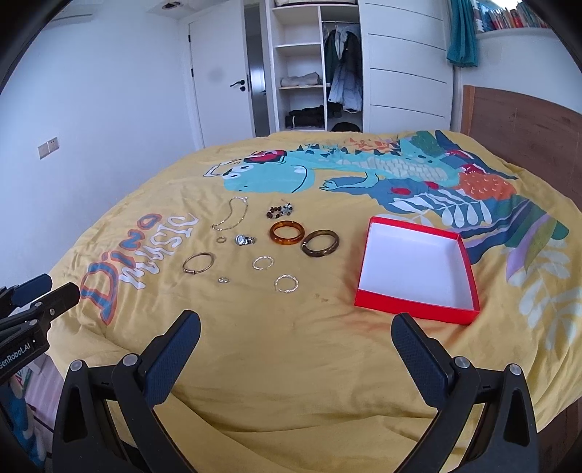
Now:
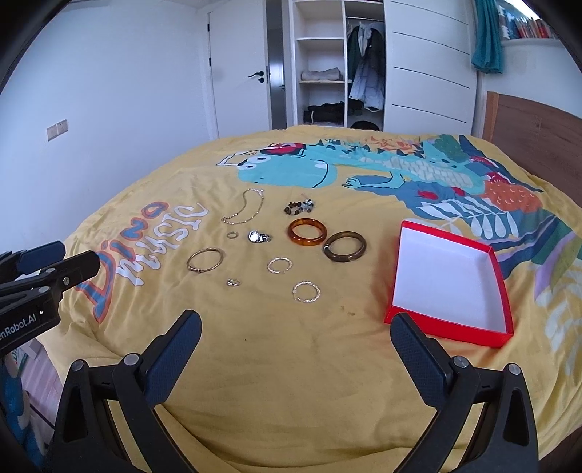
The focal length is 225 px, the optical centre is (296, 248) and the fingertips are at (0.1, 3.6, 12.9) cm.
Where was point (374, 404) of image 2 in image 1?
[348, 375]
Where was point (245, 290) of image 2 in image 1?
[234, 286]
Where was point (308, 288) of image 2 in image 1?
[287, 280]
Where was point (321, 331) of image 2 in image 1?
[299, 315]
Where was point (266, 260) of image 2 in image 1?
[251, 259]
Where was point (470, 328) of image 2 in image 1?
[437, 307]
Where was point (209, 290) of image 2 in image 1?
[203, 287]
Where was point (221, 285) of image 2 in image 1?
[213, 283]
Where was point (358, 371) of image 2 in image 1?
[331, 347]
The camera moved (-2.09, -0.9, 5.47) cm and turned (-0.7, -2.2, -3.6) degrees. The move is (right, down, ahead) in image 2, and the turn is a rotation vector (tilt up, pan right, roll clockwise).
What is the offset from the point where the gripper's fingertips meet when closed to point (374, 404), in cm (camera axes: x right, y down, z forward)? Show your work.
In image 1: (348, 375)
Lens distortion: too large to triangulate
Depth by eye ≈ 18.8 cm
Right of the camera ≈ 8.4 cm
Down from the camera ≈ 16.7 cm
From the fingertips = (right, down, depth) - fingertips = (8.4, 16.7, 18.8) - (0.1, 3.6, 12.9) = (8.3, 13.1, 5.9) cm
Would closing now pinch that exact spot? no
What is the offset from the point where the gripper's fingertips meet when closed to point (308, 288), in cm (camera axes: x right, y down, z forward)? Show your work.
In image 1: (287, 280)
Lens distortion: small
Corrected for the turn = (287, 280) rotated by (0.7, 2.2, 3.6) degrees = (294, 277)
Parallax in x = 294 - 308 = -14 px
Pixels from centre = 294 - 296 = -2 px
Depth = (focal length · move right - pixels from centre · move ahead) / parallax = (225 · (-2.09) - (-2) · 5.47) / (-14) = (-470.25 - (-10.94)) / (-14) = -459.31 / (-14) = 32.8 cm
Right of the camera = (x - centre x) · depth / focal length = (308 - 296) · 32.8 / 225 = 1.7 cm
Down from the camera = (y - centre y) · depth / focal length = (288 - 248) · 32.8 / 225 = 5.8 cm
From the fingertips = (right, down, depth) - fingertips = (1.7, 5.8, 32.8) - (0.1, 3.6, 12.9) = (1.6, 2.2, 19.9) cm
Would closing now pinch that exact spot? no
